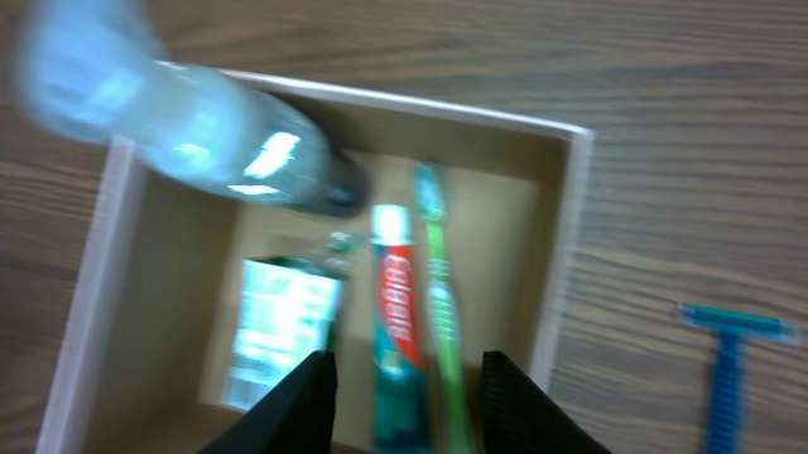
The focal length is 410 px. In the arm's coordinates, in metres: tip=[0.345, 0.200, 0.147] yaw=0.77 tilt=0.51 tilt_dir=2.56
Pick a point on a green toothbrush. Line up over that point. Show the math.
Green toothbrush: at (445, 323)
Going straight down, the gripper lands at: (433, 302)
Offset right in the image ≈ 0.007 m
Offset up in the image ≈ -0.012 m
Image right, in the arm's axes = (cos(yaw), sin(yaw)) = (cos(0.77), sin(0.77)) = (0.718, 0.696)
Image up, in the arm's axes = (-sin(yaw), cos(yaw)) = (-0.696, 0.718)
Move = offset right · image right + offset up · image up = 0.007 · (0.718, 0.696) + (-0.012) · (-0.696, 0.718) = (0.013, -0.004) m
New position = tip + move = (0.345, 0.200) + (0.013, -0.004) = (0.358, 0.196) m
Distance to move = √(0.013² + (-0.004)²) = 0.014 m
Lined up before moving (within 0.02 m)? 0.014 < 0.02, so yes
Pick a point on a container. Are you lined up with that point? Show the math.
Container: at (144, 357)
Going straight down, the gripper lands at: (433, 302)
Offset right in the image ≈ -0.145 m
Offset up in the image ≈ -0.024 m
Image right, in the arm's axes = (cos(yaw), sin(yaw)) = (cos(0.77), sin(0.77)) = (0.718, 0.696)
Image up, in the arm's axes = (-sin(yaw), cos(yaw)) = (-0.696, 0.718)
Move = offset right · image right + offset up · image up = -0.145 · (0.718, 0.696) + (-0.024) · (-0.696, 0.718) = (-0.087, -0.118) m
New position = tip + move = (0.345, 0.200) + (-0.087, -0.118) = (0.258, 0.082) m
Distance to move = √((-0.087)² + (-0.118)²) = 0.147 m
Lined up (within 0.02 m)? 0.147 ≥ 0.02, so no
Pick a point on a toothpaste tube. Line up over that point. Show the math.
Toothpaste tube: at (402, 430)
Going straight down, the gripper lands at: (433, 302)
Offset right in the image ≈ -0.018 m
Offset up in the image ≈ -0.072 m
Image right, in the arm's axes = (cos(yaw), sin(yaw)) = (cos(0.77), sin(0.77)) = (0.718, 0.696)
Image up, in the arm's axes = (-sin(yaw), cos(yaw)) = (-0.696, 0.718)
Move = offset right · image right + offset up · image up = -0.018 · (0.718, 0.696) + (-0.072) · (-0.696, 0.718) = (0.037, -0.064) m
New position = tip + move = (0.345, 0.200) + (0.037, -0.064) = (0.382, 0.136) m
Distance to move = √(0.037² + (-0.064)²) = 0.074 m
Lined up before moving (within 0.02 m)? 0.074 ≥ 0.02, so no
